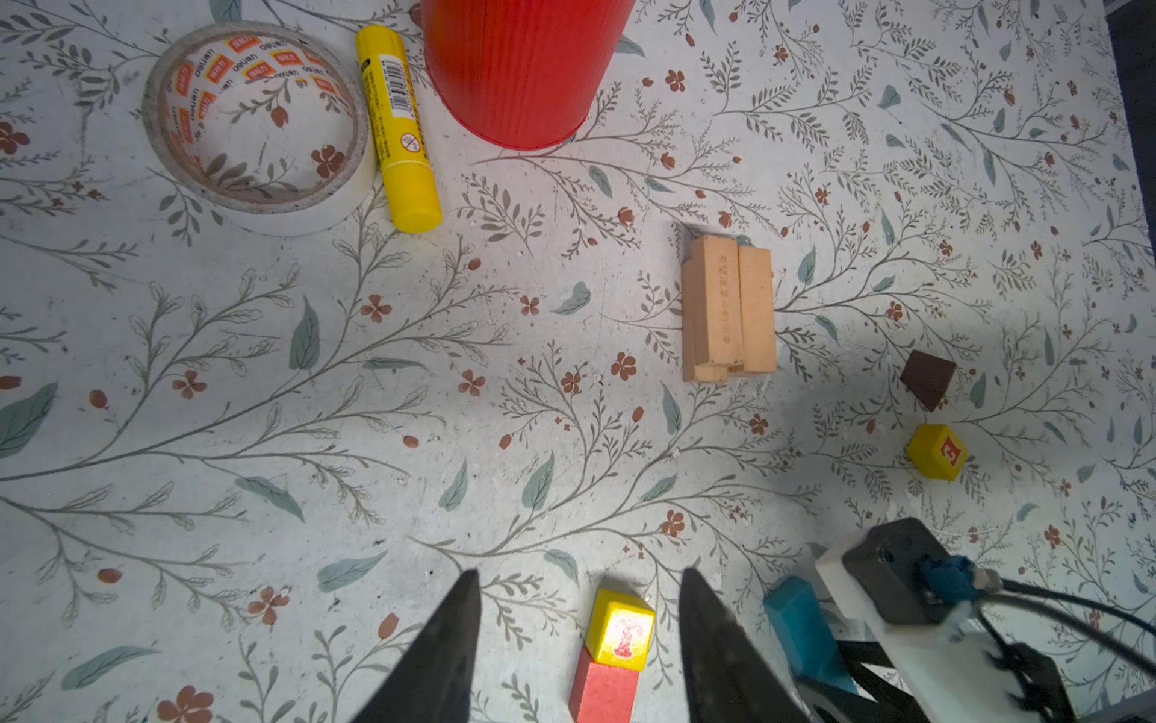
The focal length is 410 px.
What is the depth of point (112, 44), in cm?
19.9
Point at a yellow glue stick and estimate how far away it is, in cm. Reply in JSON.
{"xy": [407, 174], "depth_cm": 20.7}
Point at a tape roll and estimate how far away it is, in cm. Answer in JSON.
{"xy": [254, 101], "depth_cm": 21.4}
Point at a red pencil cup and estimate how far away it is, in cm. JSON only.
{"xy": [515, 56], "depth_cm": 19.1}
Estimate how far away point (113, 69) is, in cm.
19.7
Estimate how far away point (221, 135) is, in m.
0.208
